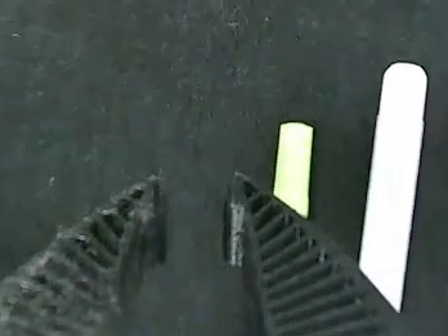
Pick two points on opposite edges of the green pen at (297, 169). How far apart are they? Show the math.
Physical size ~ 1.1 cm
Endpoints: (274, 168), (310, 170)
Apparent size = sqrt((310 - 274)**2 + (170 - 168)**2) = 36 px
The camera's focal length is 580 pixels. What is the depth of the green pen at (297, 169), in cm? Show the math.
Distance from the camera = focal length * physical size / apparent size = 580 * 1.1 / 36 = 17.7 cm
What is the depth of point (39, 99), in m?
0.176
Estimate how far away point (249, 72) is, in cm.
17.7
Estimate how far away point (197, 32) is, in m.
0.177
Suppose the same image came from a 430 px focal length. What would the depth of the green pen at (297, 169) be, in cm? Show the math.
Distance from the camera = focal length * physical size / apparent size = 430 * 1.1 / 36 = 13.1 cm
